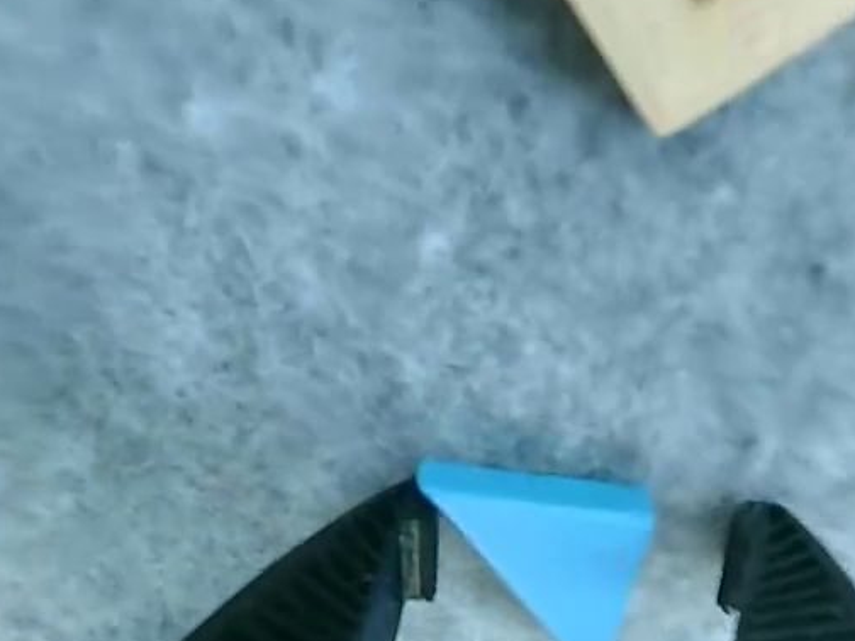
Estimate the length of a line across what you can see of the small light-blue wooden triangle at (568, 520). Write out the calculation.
Actual size ≈ 2.2 cm
Opposite edges: (502, 580), (611, 482)
Size in pixels = √((611 − 502)² + (580 − 482)²) = 147 px
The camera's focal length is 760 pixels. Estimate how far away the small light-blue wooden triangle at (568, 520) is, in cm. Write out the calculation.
Distance = focal length × actual size / size in pixels = 760 × 2.2 / 147 = 11.4 cm
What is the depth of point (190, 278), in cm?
10.2
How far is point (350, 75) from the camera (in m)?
0.088
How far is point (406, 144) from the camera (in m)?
0.092
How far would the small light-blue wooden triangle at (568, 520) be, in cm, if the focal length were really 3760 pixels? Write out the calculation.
Distance = focal length × actual size / size in pixels = 3760 × 2.2 / 147 = 56.3 cm
